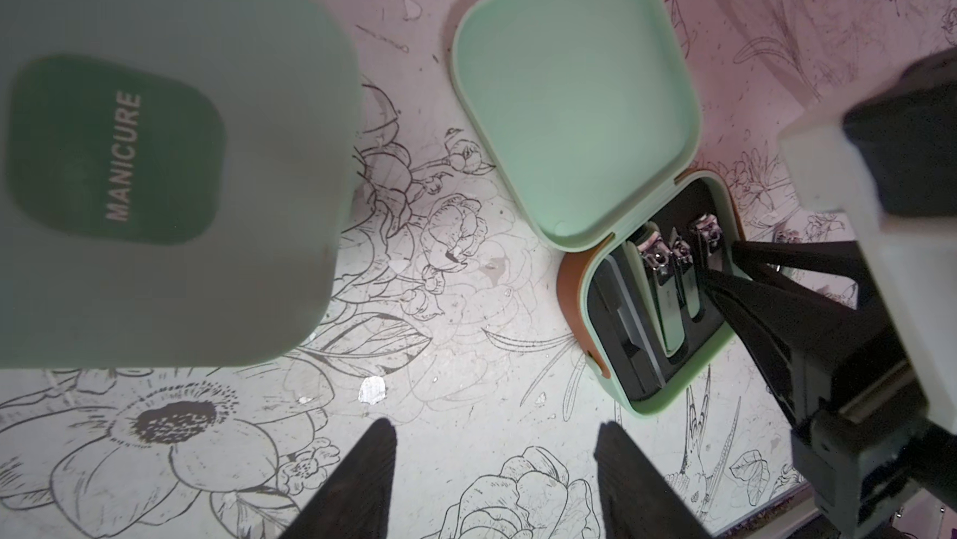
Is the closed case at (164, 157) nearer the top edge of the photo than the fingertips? yes
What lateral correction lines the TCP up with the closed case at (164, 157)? left 8.7cm
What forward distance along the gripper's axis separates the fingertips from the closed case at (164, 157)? 3.1cm
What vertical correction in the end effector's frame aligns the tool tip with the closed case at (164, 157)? up 6.2cm
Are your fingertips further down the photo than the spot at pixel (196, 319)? yes
